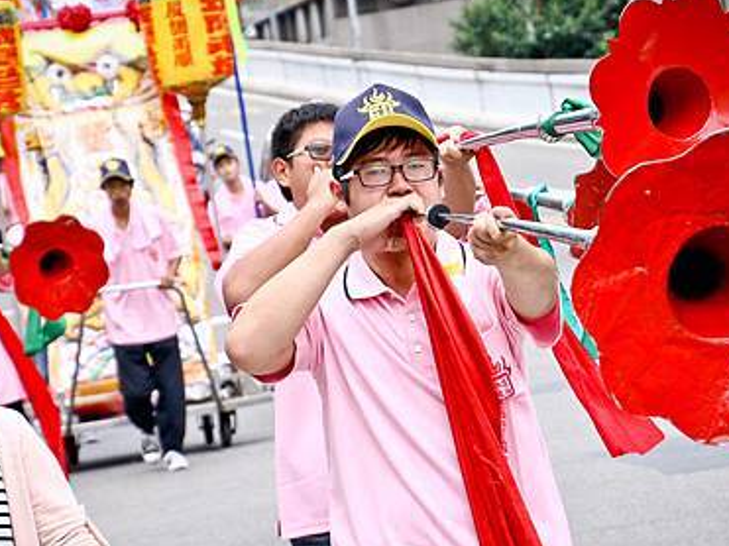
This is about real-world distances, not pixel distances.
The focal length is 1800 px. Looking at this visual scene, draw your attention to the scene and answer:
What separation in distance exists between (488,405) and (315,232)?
69 cm

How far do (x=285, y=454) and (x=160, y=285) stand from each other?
7.47m

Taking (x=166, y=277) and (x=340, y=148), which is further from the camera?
(x=166, y=277)

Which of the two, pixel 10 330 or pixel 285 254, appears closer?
pixel 285 254

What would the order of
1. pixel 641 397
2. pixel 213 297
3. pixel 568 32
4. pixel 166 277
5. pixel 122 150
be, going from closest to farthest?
pixel 641 397 < pixel 166 277 < pixel 122 150 < pixel 213 297 < pixel 568 32

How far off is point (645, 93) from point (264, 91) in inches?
1731

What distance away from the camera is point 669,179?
10.1 ft

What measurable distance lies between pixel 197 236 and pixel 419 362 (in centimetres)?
1146

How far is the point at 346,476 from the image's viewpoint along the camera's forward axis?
151 inches

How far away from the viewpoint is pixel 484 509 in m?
3.62

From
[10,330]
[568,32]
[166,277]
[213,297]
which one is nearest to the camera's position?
[10,330]

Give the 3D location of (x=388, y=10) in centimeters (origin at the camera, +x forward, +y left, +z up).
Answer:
(5361, -70, 777)

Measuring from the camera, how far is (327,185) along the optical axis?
4194 millimetres

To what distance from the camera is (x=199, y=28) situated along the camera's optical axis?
43.8ft

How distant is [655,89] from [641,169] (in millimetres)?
1293

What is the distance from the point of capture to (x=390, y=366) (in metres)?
3.87

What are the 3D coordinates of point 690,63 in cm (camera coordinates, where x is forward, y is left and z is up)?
(426, -77, 49)

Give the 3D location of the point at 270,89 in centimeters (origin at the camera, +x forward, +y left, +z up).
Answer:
(4742, 247, 482)

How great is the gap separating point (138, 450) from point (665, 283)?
11.0 meters

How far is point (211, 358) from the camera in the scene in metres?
13.9

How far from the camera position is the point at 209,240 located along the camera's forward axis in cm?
1472

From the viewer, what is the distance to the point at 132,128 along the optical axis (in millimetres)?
15676

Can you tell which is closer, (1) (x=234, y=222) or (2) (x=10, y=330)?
(2) (x=10, y=330)
